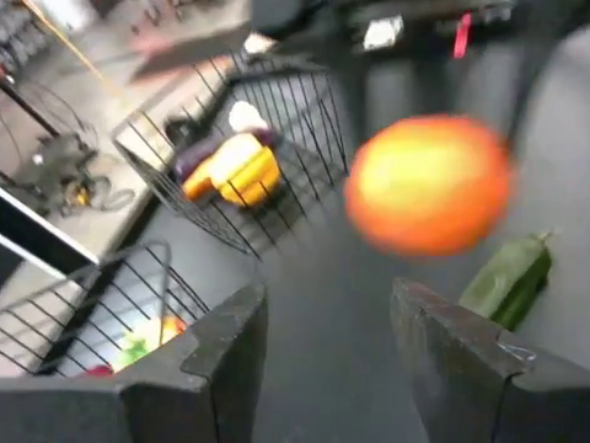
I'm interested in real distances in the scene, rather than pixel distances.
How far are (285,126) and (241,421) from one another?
0.57 m

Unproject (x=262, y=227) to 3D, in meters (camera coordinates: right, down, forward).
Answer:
(-0.040, 0.007, 0.493)

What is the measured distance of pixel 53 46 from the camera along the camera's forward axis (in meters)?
5.38

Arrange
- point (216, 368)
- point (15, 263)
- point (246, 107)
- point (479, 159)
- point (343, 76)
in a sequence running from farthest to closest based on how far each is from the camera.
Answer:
1. point (15, 263)
2. point (246, 107)
3. point (343, 76)
4. point (479, 159)
5. point (216, 368)

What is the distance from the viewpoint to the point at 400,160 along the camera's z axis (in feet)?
0.61

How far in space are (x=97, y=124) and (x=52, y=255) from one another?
2.22 metres

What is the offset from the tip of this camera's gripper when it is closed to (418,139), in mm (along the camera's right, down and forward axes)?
(48, -59, 79)

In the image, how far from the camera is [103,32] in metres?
5.22

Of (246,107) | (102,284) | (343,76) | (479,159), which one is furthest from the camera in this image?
(246,107)

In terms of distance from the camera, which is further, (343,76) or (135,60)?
(135,60)

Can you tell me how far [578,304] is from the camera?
30.3 cm

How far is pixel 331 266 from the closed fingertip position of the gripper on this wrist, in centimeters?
31.6

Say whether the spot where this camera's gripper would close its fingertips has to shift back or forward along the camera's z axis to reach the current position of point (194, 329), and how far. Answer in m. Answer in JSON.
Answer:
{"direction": "back", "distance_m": 0.035}

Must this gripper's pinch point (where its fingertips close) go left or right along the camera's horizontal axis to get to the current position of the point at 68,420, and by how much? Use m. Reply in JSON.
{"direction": "left", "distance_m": 0.030}

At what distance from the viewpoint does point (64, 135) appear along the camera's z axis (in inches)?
131.08

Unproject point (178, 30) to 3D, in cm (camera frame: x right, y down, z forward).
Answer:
(-122.8, -202.0, 420.4)

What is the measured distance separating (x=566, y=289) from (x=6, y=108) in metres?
4.90

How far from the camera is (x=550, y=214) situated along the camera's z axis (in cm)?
35.6

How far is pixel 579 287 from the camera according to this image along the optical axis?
0.31 m

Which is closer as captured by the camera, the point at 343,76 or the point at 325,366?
the point at 343,76

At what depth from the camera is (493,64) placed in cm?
51.0

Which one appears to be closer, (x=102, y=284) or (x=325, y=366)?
(x=325, y=366)

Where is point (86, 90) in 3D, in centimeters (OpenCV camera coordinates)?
(-223.5, -140.4, 425.4)

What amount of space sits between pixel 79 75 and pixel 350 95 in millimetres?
5441

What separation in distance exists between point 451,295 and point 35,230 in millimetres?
1740

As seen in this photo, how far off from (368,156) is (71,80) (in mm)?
5507

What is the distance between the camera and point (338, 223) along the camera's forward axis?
0.46 meters
